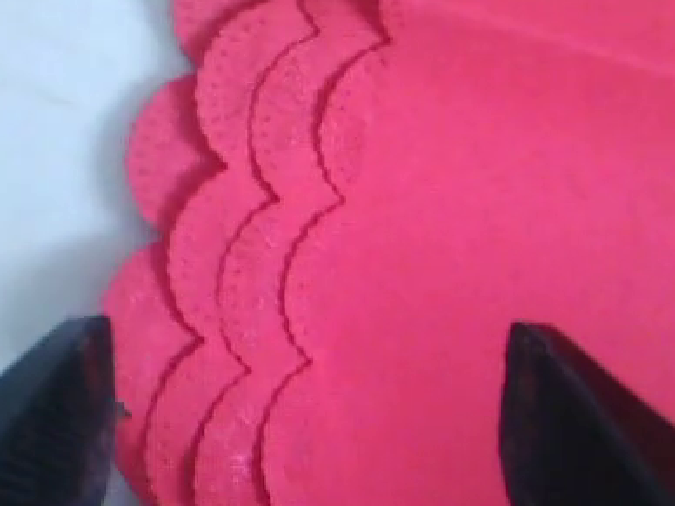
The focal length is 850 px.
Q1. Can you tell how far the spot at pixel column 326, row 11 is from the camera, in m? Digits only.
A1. 0.181

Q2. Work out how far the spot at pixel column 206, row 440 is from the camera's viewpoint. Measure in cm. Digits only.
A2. 18.5

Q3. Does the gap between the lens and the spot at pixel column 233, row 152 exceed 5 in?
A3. Yes

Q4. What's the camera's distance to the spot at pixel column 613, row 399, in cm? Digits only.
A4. 9.8

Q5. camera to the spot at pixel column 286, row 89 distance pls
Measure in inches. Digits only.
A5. 7.2

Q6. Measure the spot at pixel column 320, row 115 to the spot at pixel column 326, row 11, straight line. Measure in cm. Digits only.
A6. 2.3

